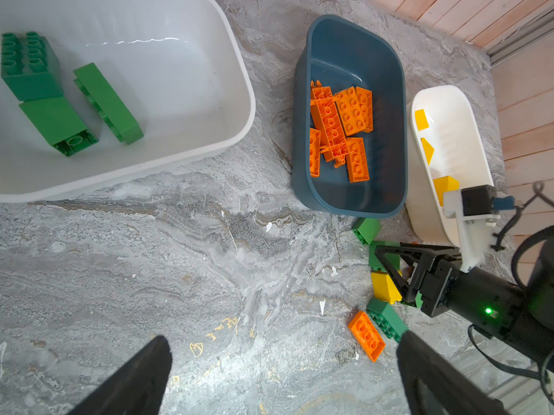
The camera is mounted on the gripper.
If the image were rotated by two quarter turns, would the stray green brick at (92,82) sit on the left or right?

right

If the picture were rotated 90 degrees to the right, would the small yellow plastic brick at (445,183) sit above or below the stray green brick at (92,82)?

below

